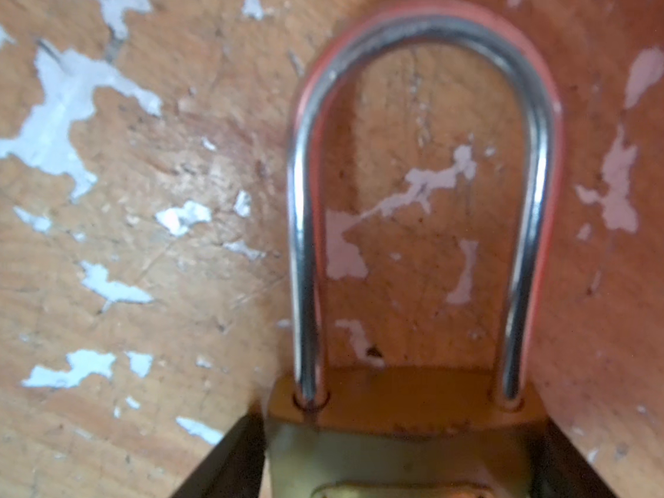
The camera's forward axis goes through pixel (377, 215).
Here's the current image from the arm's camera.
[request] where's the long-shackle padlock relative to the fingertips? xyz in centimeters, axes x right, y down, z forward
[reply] [0.3, -0.7, -1.7]
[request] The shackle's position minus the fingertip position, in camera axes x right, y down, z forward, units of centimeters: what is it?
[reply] [0.4, -7.8, -3.2]
